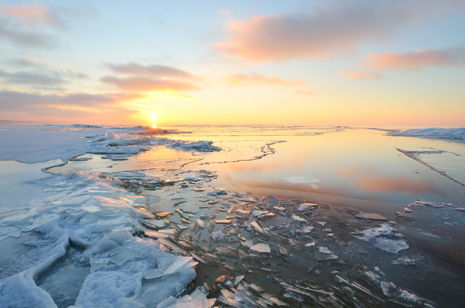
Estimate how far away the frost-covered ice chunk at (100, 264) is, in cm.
276.0
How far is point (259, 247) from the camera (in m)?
3.318
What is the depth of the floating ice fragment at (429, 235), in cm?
375.8
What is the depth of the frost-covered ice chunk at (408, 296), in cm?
237.7
